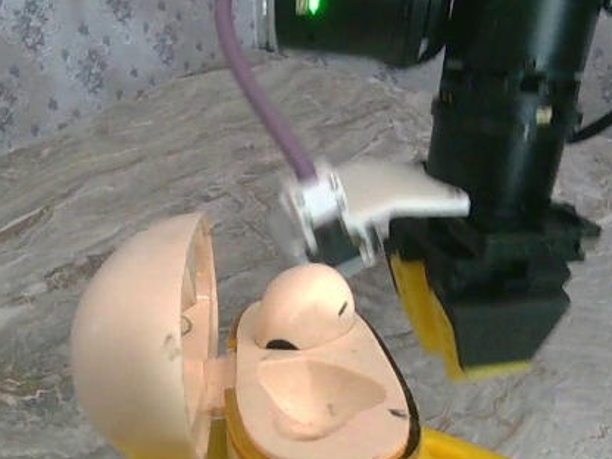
1. Quick check: width of the seated earbud at [306, 306]?
12 mm
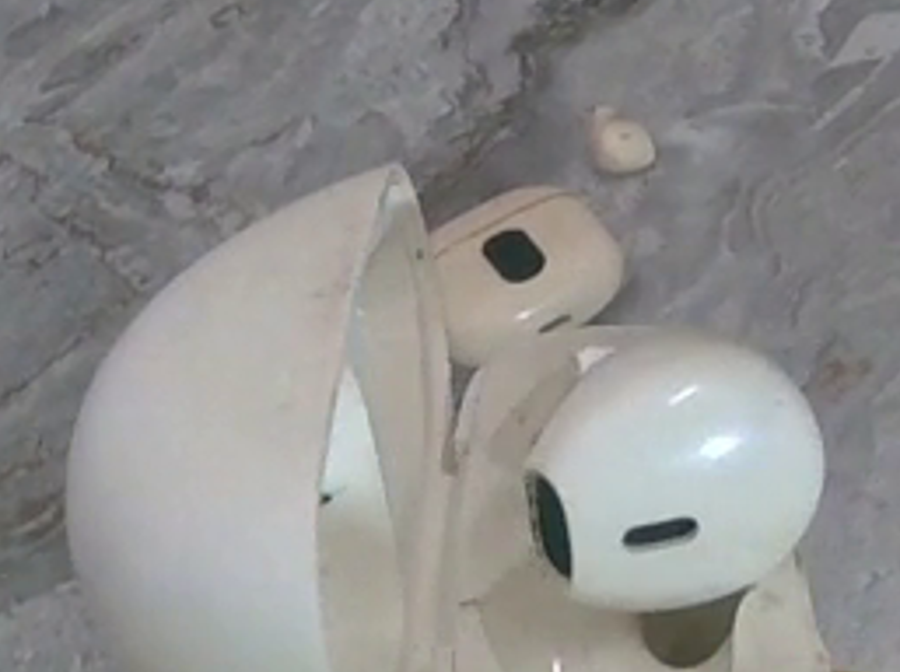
2. Quick check: width of the earbud at [674, 481]?
13 mm
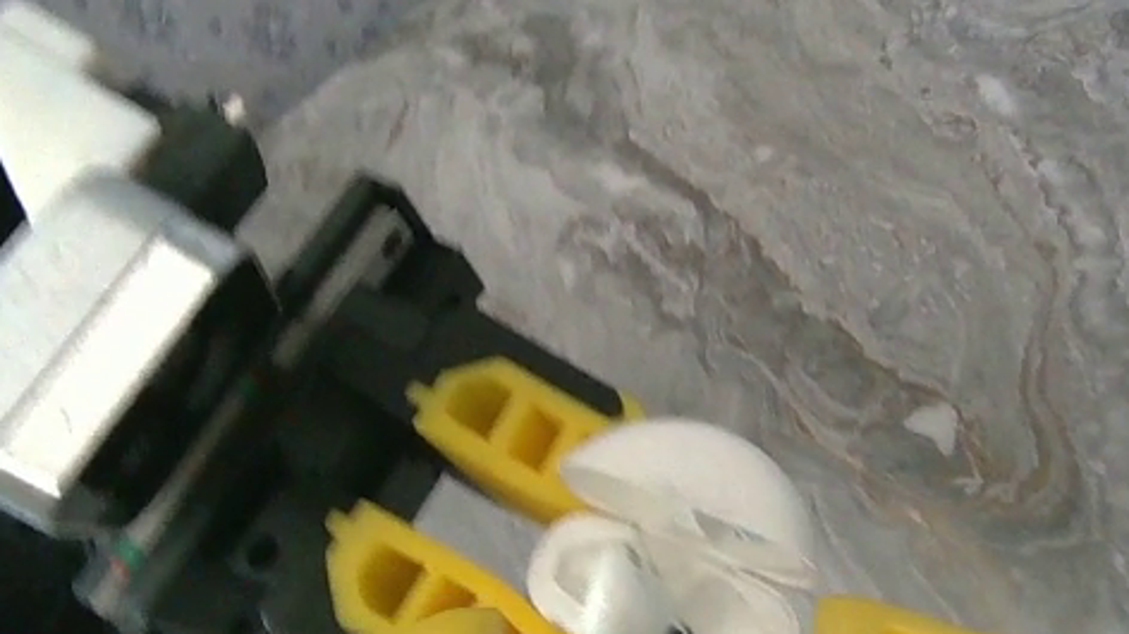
3. Quick check: width of the lid at [685, 482]?
20 mm
